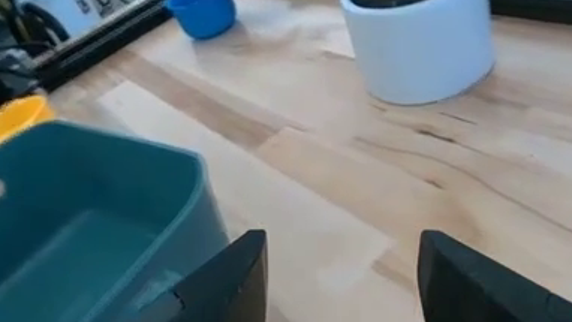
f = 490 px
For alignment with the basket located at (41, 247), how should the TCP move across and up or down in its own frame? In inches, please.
left by 7.9 / down by 4.8
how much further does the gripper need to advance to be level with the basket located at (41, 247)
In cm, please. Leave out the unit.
21.4
